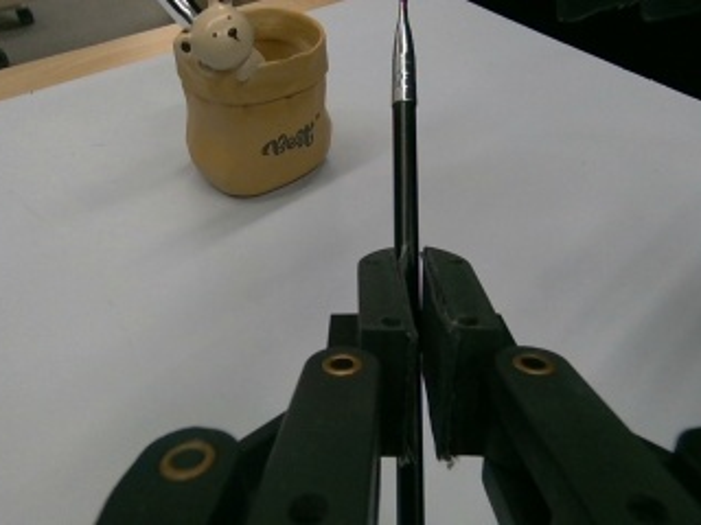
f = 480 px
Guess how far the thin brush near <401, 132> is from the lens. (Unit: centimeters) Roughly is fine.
10
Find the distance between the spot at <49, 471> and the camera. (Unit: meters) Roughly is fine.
0.18
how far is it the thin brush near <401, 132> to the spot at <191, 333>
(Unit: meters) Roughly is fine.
0.15
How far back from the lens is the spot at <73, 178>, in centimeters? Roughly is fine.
29
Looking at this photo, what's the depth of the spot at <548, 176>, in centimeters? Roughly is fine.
30
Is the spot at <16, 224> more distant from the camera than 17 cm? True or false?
True
